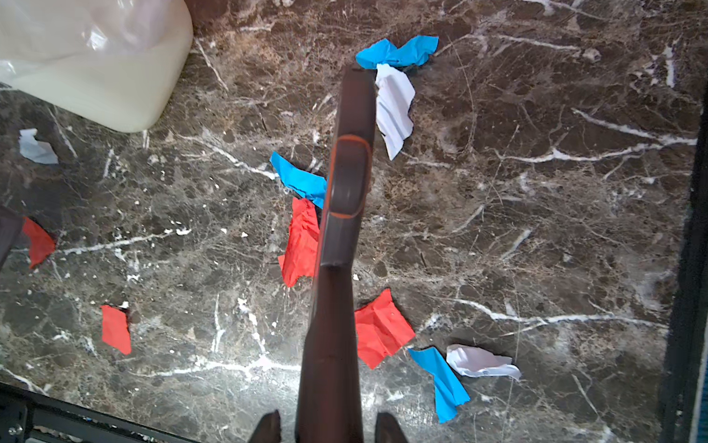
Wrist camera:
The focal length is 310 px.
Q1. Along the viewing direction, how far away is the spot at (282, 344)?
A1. 367 millimetres

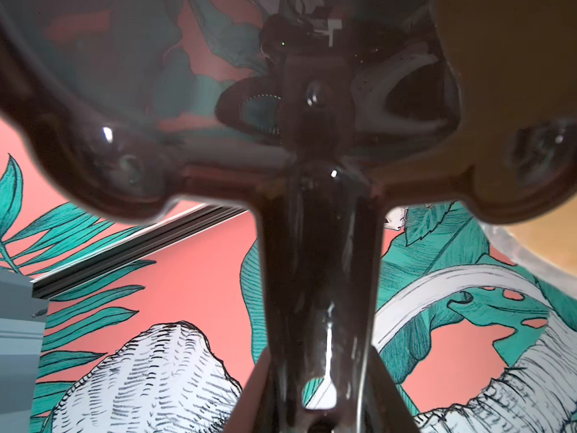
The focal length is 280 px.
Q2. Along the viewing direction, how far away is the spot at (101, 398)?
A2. 536 millimetres

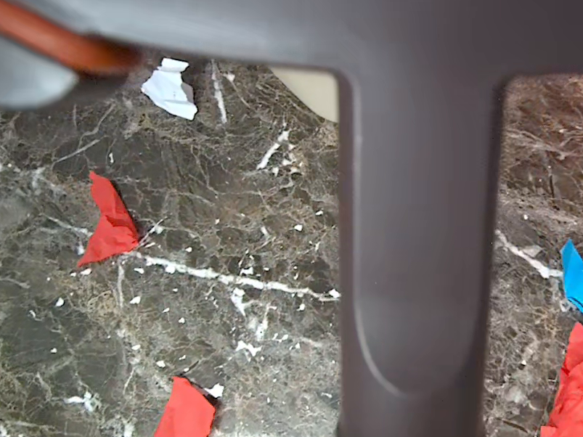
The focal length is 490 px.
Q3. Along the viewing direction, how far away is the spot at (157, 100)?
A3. 479 millimetres

